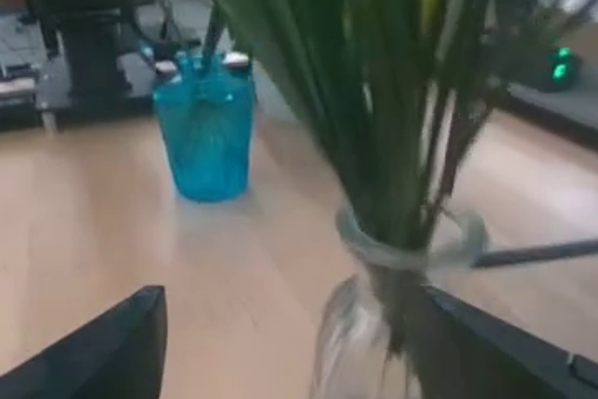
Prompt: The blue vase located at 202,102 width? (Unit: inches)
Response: Around 2.4 in

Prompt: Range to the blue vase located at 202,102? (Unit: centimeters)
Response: Around 34.6 cm

